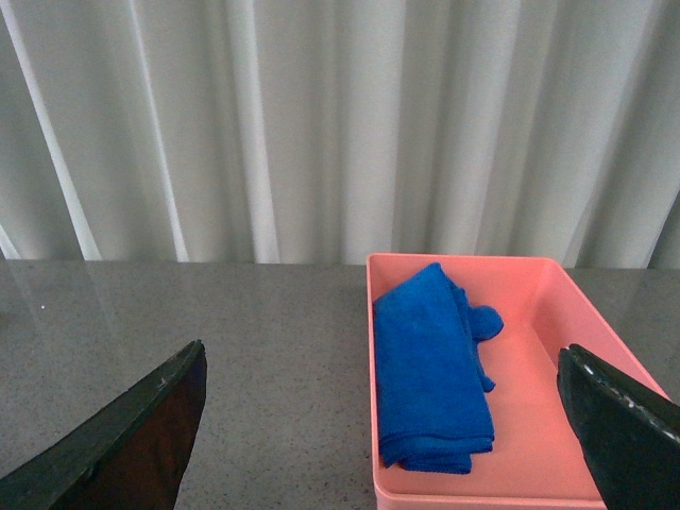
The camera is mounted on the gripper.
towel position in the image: [434, 367]
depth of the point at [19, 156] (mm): 675
